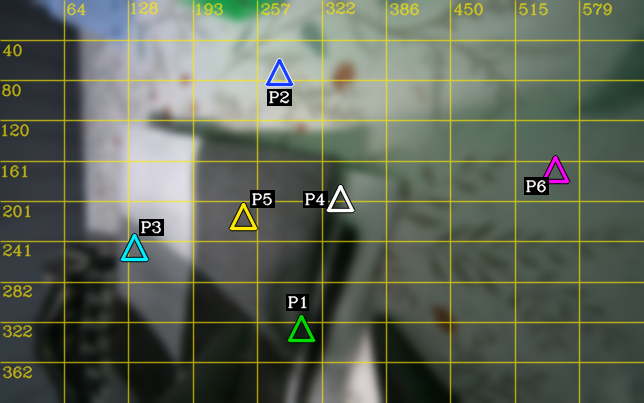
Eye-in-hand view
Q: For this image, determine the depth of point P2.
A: 13.1 centimetres.
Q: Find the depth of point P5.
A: 11.5 centimetres.
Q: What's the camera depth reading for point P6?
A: 6.9 centimetres.
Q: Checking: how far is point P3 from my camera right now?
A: 20.2 centimetres.
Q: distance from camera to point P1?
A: 9.7 centimetres.
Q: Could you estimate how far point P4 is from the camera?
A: 9.2 centimetres.
